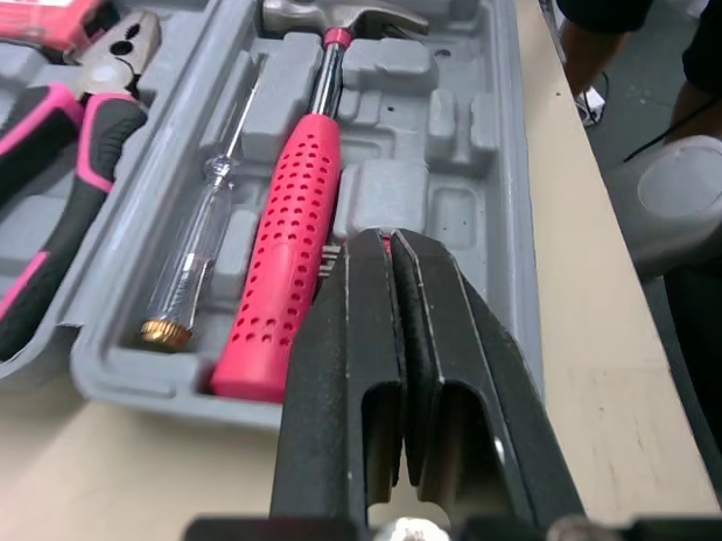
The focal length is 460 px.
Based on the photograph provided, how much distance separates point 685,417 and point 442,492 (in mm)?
111

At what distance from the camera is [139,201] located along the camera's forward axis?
0.452 feet

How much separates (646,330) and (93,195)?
187 mm

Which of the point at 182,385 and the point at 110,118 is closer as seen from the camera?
the point at 182,385

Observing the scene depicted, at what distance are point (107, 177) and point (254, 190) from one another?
1.90 inches

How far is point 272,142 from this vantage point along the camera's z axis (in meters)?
0.161

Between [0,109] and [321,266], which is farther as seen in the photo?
[0,109]

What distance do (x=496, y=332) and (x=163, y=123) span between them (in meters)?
0.144

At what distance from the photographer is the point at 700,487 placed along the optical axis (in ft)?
0.404

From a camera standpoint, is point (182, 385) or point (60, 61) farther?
point (60, 61)

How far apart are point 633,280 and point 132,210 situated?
6.71 inches

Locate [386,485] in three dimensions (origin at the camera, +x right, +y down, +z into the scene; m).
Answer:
(0.004, 0.030, 0.064)

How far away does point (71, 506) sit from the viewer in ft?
0.410

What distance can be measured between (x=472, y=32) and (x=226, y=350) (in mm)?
179

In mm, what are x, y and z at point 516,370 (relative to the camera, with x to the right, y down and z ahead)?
(21, 14, 62)

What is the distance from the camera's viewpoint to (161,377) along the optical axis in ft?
0.370

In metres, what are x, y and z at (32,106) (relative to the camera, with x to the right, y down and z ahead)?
(-0.117, -0.058, 0.158)

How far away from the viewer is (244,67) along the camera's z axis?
7.06 inches

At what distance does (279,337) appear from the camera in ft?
0.387

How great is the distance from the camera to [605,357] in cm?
14.5

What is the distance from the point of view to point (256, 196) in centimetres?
16.5
